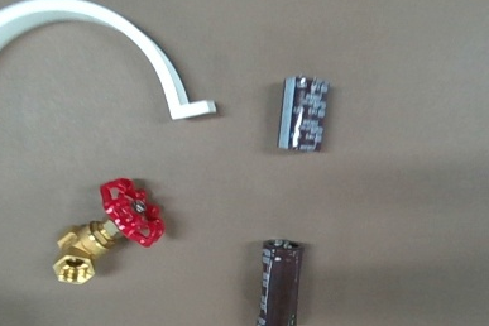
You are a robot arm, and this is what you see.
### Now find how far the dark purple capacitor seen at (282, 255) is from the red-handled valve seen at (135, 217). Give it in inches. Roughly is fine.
As the crow flies, the red-handled valve seen at (135, 217) to the dark purple capacitor seen at (282, 255) is 4 in.

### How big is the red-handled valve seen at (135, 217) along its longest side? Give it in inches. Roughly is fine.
The real-world length of the red-handled valve seen at (135, 217) comes to approximately 2 in.

